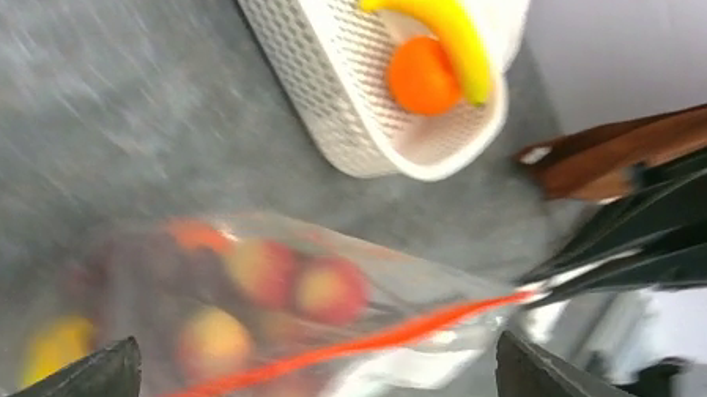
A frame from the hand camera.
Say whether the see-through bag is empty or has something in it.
has something in it
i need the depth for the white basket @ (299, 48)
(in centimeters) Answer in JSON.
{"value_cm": 49.5}
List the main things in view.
white basket, banana, orange, clear bag of fruit, black gripper
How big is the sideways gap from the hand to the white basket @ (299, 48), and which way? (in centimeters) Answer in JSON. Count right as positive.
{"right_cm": -1.6}
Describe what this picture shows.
A black gripper holds the orange edge of a see-through bag of fruit on a grey surface, near a white basket with a banana and an orange fruit in it.
